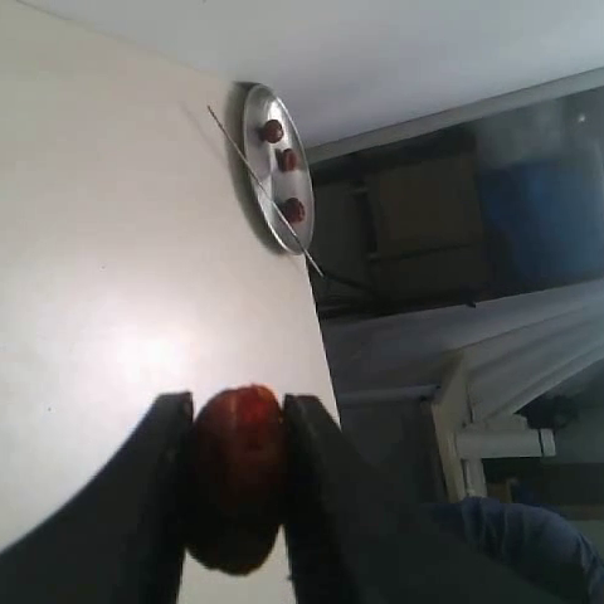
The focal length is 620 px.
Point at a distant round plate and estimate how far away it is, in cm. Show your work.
Location: (276, 189)
Endpoints: (248, 94), (309, 247)
Span in the image = √((309 - 248)² + (247 - 94)²) = 165 px
True span ≈ 20.3 cm
Distance from the camera = focal length × true span / span in the image = 620 × 20.3 / 165 = 76.3 cm
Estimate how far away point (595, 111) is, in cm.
285.1
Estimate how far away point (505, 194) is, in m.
3.09
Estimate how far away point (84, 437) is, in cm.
37.0
